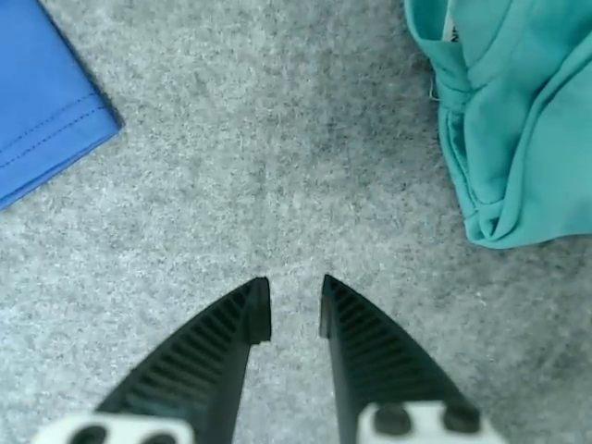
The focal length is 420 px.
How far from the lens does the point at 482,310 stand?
0.196 metres

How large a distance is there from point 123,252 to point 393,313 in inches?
5.04

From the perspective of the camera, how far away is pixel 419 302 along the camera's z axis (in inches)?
7.68

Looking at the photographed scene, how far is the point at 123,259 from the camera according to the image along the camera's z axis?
19.2 centimetres

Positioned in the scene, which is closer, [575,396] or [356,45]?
[356,45]

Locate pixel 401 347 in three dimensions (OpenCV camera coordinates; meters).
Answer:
(0.025, 0.029, 0.096)

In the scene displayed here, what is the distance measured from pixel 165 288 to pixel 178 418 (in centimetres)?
12.6

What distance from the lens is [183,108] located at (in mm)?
170

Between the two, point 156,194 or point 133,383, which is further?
point 156,194

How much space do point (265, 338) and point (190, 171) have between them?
0.285 feet

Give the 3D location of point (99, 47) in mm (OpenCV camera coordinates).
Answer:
(-76, -68, 163)

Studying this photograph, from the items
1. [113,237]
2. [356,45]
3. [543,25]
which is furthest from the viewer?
[113,237]

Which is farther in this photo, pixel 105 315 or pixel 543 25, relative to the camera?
pixel 105 315

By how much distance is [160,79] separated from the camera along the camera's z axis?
166mm

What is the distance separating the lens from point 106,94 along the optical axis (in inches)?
6.65

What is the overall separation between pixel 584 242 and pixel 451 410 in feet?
0.488

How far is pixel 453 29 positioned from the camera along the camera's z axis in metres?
0.143

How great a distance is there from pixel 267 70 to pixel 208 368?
11.7 centimetres

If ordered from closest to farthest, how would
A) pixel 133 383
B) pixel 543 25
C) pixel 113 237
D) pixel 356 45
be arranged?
pixel 133 383 → pixel 543 25 → pixel 356 45 → pixel 113 237

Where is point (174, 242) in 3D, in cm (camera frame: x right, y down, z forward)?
(-5.4, 0.9, 18.9)

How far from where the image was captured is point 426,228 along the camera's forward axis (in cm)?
18.4

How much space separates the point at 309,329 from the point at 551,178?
11.9cm

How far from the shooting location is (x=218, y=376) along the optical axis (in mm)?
89
